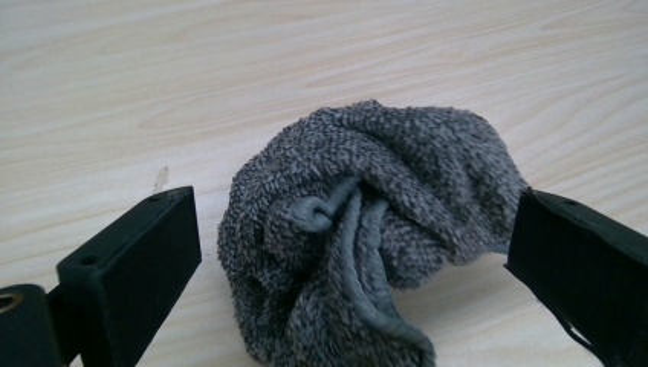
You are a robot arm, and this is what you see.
Where along the depth axis is the crumpled grey terry cloth located at (367, 230), counting from the camera? Report lengths in cm. No need to be exact. 9 cm
Q: distance between the crumpled grey terry cloth located at (367, 230) and the surface at (64, 38)? Report lengths in cm. No need to be exact. 25 cm
The surface at (477, 208) is how far from the camera? Report lengths in cm. No need to be exact. 10 cm
Could you check which is nearer to the camera, the surface at (64, 38) or the surface at (424, 288)? the surface at (424, 288)
Estimate the distance between the camera and the surface at (68, 224). Report lengths in cm. No need to be exact. 16 cm
If you measured straight from the surface at (145, 178) to the surface at (477, 208) with a ruler, what would you get? Report lengths in cm. No need to be exact. 16 cm
